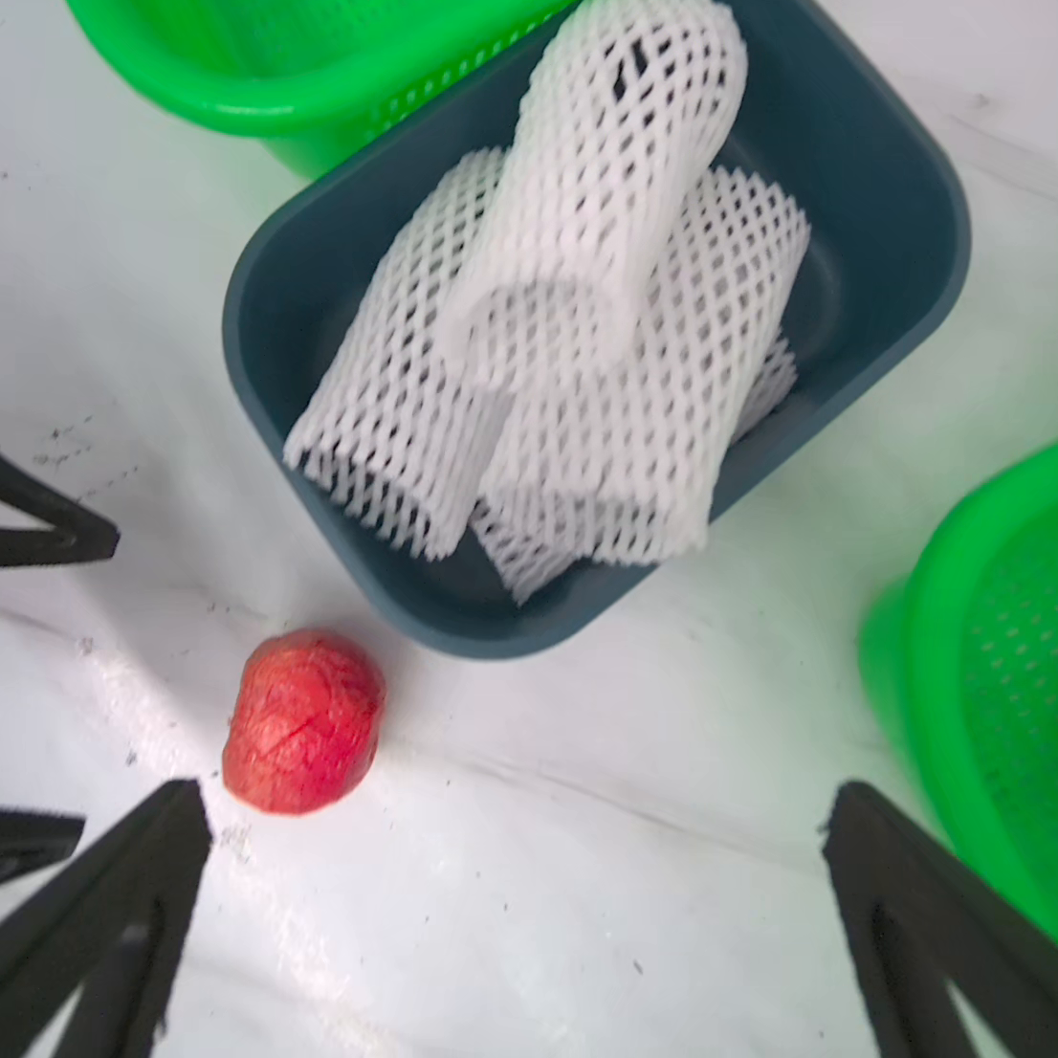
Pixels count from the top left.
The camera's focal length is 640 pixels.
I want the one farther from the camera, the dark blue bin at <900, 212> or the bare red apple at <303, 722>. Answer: the dark blue bin
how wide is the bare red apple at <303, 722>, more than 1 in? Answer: yep
